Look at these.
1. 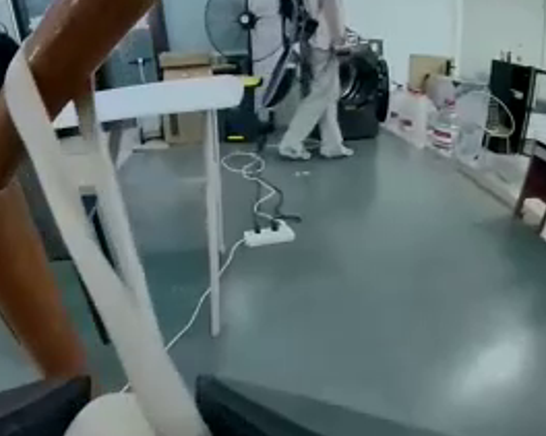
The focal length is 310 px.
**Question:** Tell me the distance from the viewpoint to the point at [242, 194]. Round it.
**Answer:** 1.9 m.

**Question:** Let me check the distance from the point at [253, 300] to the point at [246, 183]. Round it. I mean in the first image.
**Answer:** 1.0 m.

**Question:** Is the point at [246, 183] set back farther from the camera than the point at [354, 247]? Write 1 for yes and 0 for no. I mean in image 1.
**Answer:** 1

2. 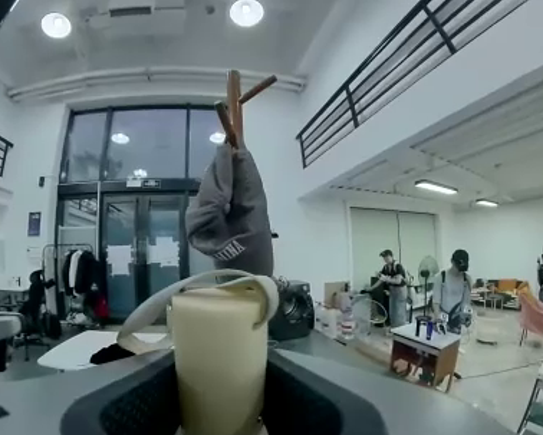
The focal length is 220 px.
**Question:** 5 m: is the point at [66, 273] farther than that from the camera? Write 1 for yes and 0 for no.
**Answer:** 0

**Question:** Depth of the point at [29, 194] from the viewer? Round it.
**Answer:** 2.4 m.

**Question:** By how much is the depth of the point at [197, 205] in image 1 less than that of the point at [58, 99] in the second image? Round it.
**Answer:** 1.1 m.

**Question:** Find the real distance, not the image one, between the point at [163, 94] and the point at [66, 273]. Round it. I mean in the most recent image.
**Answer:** 3.6 m.

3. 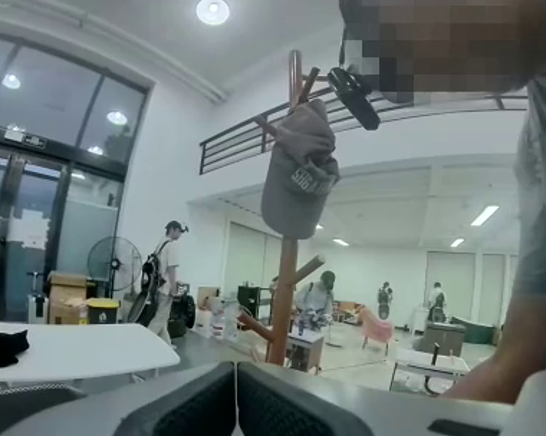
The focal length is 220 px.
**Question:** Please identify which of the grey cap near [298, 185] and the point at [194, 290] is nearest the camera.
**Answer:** The grey cap near [298, 185].

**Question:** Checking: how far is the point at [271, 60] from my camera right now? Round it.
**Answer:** 3.6 m.

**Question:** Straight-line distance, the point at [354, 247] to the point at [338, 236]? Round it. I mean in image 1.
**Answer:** 0.1 m.

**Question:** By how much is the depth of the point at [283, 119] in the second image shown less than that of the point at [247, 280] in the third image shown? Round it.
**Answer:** 0.9 m.

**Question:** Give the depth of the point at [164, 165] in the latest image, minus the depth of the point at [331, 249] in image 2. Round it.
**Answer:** -0.7 m.

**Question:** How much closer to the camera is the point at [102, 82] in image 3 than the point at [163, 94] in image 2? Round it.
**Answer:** 0.7 m.

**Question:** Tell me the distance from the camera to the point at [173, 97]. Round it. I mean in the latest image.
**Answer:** 3.7 m.

